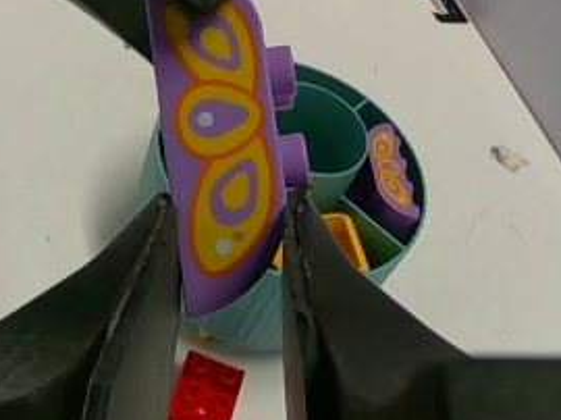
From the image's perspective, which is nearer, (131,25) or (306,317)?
(306,317)

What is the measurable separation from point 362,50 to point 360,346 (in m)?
0.591

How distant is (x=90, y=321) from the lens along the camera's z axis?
3.57 inches

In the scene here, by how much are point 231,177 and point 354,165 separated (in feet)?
0.938

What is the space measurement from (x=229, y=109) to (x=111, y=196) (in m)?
0.371

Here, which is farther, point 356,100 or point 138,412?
point 356,100

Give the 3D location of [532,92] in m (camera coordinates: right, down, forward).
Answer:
(0.210, -0.098, 0.674)

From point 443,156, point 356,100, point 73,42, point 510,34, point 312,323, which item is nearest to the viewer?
point 312,323

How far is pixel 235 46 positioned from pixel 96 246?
1.159 feet

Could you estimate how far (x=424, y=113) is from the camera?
63.1cm

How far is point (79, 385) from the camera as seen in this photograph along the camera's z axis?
0.073 metres

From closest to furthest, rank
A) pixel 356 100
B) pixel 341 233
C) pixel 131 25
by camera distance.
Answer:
pixel 131 25, pixel 341 233, pixel 356 100

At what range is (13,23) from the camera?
0.551 meters

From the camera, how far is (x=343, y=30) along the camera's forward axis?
66.5cm

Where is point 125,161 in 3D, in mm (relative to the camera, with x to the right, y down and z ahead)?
(-97, -31, 511)

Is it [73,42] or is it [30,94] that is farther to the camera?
[73,42]

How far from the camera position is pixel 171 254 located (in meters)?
0.132

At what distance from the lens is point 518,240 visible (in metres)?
0.579

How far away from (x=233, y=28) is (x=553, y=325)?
46.2 centimetres

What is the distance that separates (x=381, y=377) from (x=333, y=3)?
63.8 centimetres

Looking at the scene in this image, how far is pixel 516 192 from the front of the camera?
0.609 metres

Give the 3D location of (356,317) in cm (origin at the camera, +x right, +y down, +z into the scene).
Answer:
(0.8, 1.2, 9.3)

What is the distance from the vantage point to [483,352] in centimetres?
51.2
